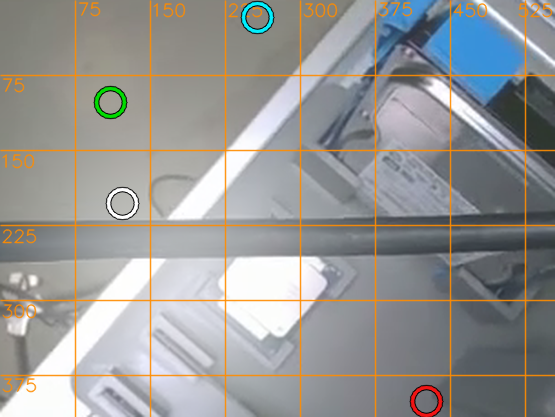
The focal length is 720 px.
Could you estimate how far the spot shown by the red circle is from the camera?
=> 1 foot
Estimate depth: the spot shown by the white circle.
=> 4 feet
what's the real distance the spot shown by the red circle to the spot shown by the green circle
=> 3 feet
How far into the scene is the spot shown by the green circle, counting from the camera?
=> 4 feet
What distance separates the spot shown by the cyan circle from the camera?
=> 4 feet
